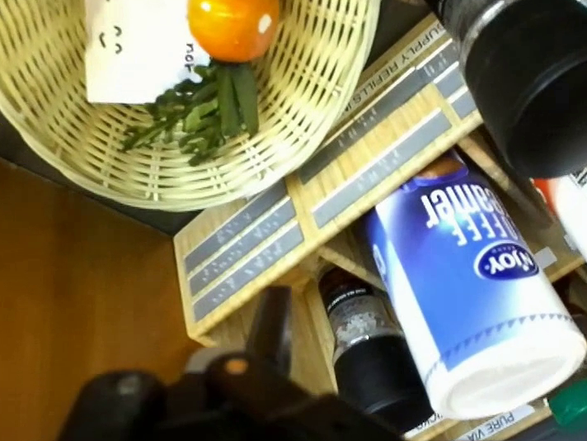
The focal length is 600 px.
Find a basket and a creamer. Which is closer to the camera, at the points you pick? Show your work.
Basket: pixel (321, 117), depth: about 31.3 cm
Creamer: pixel (476, 289), depth: about 27.6 cm
Comparison: 27.6 < 31.3
Answer: creamer
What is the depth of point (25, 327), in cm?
28.0
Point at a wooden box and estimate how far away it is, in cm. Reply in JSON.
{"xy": [387, 134], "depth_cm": 32.7}
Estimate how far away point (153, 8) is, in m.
0.28
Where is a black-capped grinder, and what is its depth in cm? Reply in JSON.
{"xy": [551, 74], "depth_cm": 20.6}
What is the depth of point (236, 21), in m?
0.25
